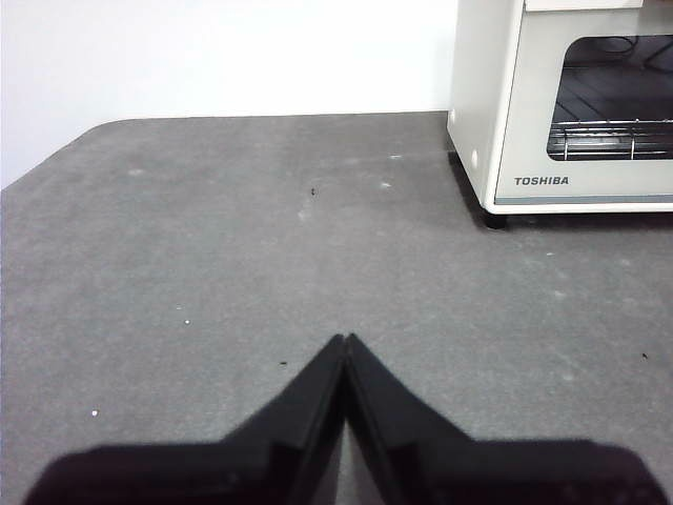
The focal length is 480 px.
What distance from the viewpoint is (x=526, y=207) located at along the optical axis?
38.6cm

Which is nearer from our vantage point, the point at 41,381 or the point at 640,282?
the point at 41,381

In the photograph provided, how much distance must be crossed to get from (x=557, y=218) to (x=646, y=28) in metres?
0.17

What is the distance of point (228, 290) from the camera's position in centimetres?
35.4

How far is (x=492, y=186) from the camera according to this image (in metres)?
0.38

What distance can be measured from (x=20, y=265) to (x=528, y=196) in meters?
0.41

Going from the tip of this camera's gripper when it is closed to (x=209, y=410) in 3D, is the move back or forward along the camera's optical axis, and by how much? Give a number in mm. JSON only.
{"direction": "forward", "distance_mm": 130}

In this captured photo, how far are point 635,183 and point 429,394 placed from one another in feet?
0.81

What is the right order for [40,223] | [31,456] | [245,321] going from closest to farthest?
[31,456] < [245,321] < [40,223]

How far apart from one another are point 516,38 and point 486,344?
0.665 ft

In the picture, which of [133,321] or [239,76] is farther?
[239,76]

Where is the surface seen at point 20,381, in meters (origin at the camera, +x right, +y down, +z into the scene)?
(-0.192, 0.076, 0.284)

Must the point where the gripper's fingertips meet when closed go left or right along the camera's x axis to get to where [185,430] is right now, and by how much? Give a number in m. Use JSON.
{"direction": "left", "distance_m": 0.083}

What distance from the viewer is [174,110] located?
0.72 m

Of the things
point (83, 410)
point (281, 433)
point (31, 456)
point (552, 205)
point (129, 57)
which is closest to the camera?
point (281, 433)

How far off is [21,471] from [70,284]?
0.16 metres

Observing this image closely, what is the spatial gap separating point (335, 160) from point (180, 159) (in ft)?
0.62

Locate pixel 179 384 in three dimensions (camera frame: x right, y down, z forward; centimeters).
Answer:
(-9.6, 7.7, 27.9)

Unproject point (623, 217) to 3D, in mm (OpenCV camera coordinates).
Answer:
(249, -32, 430)

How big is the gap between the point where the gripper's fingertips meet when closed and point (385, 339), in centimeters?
17.7

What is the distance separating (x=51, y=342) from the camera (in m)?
0.31

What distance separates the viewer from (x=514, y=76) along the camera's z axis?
1.095ft

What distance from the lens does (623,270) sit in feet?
1.18

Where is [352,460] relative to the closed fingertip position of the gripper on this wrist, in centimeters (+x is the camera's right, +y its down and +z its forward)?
(0.4, 7.5, 10.2)

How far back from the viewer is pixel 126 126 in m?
0.69

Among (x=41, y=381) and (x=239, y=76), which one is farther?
(x=239, y=76)

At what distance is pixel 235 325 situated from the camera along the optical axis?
32.0cm
